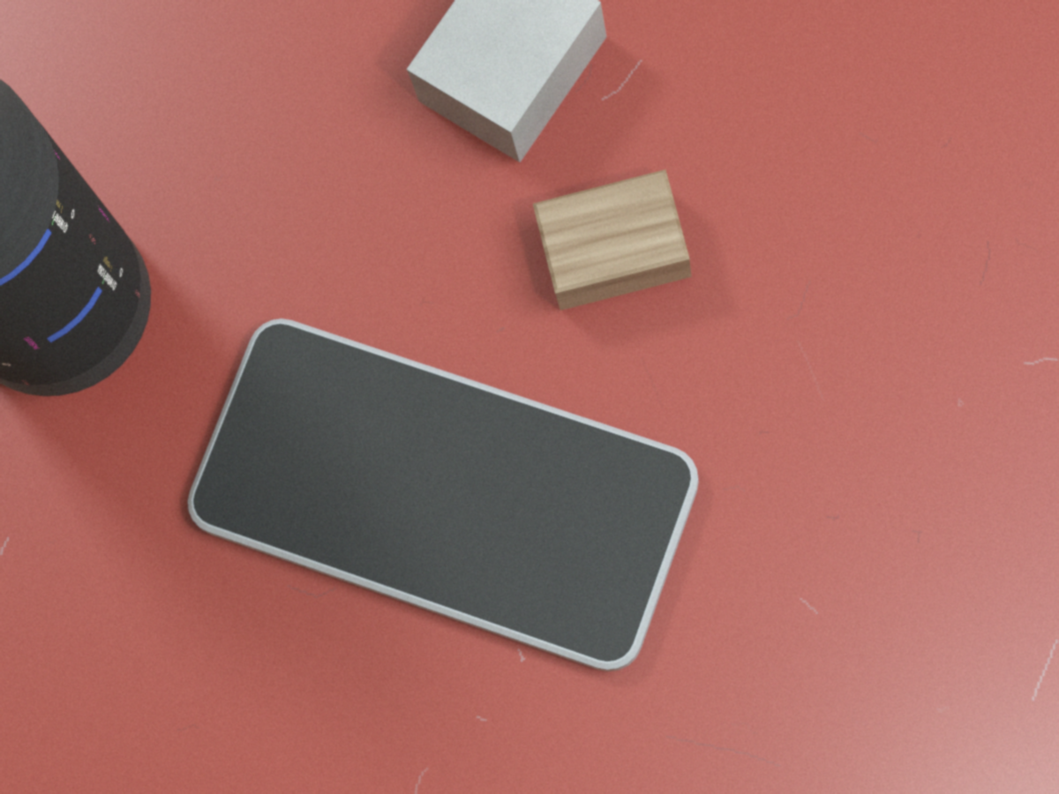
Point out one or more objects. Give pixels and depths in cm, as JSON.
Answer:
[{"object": "block", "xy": [506, 65], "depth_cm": 84.2}]

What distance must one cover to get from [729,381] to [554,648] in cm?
10.2

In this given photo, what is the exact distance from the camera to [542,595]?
2.687ft

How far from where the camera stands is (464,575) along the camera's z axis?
82.3 cm

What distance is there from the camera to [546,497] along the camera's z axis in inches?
32.54

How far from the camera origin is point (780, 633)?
817mm

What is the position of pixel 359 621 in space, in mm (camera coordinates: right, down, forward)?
(-53, 70, 831)

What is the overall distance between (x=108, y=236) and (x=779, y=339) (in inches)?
8.35

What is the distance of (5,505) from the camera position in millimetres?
851

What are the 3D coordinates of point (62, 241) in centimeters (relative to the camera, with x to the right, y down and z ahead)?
(-13.5, -4.5, 76.5)

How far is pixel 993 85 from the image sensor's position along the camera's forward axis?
855mm

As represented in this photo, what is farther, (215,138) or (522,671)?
(215,138)

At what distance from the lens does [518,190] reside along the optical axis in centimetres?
86.1

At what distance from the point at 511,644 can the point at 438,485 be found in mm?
55

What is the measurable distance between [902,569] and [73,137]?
1.006 feet

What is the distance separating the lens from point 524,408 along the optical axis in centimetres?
83.4
